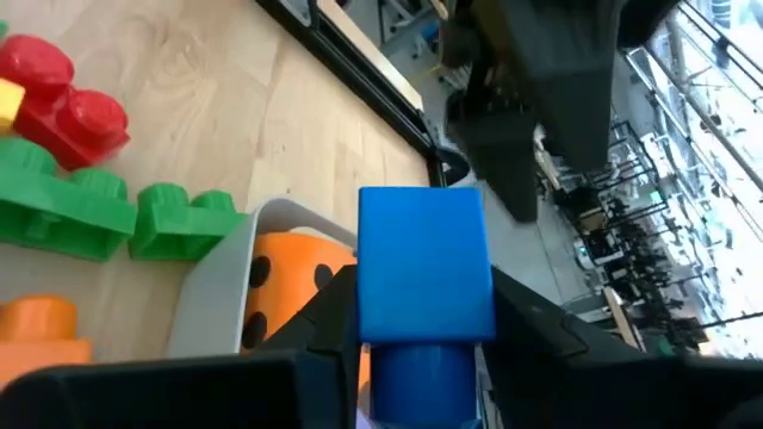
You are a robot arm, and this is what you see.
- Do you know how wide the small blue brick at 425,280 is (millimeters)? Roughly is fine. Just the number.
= 32
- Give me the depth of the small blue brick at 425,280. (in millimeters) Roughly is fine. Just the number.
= 92
